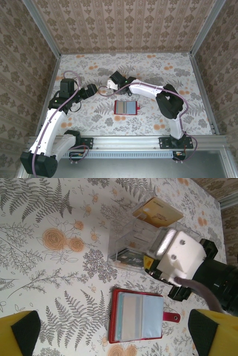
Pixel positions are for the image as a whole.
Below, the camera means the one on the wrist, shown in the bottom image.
[request] Find the left/right offset of the tan card at <157, 212> relative to the tips of the gripper. No need to be exact.
[reply] right by 8 cm
[request] In the camera on the hand, the tan card at <157, 212> is how much up or down from the gripper center line? No need to be exact.
[reply] up by 3 cm
[request] Looking down the gripper's axis, how far ahead of the tips is the tan card at <157, 212>? No need to be exact.
[reply] 22 cm
